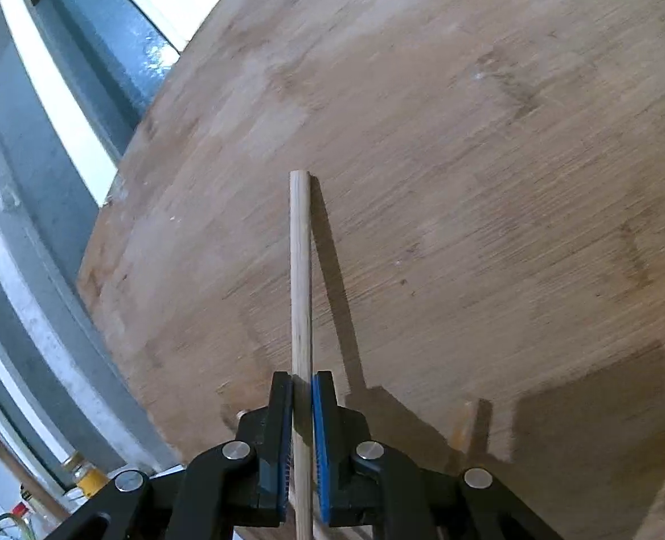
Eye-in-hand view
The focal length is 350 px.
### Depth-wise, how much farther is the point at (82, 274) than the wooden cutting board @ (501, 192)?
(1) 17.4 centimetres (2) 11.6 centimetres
1

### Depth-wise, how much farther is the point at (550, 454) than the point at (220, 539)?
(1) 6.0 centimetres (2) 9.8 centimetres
1

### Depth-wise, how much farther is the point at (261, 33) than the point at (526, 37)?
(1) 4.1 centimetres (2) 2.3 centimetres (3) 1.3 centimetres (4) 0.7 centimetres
1

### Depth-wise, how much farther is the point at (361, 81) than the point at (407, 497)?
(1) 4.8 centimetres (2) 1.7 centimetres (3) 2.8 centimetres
1

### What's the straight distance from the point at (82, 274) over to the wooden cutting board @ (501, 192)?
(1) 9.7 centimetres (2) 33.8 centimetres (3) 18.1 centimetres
2

